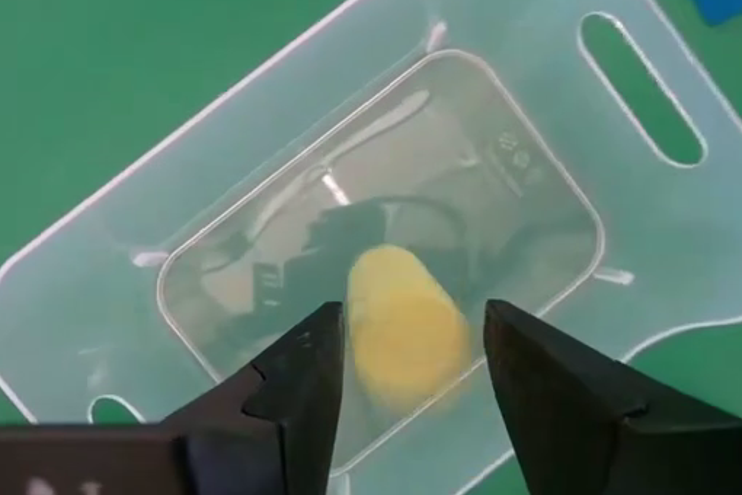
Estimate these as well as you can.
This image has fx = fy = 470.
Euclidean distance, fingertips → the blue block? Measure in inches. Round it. 9
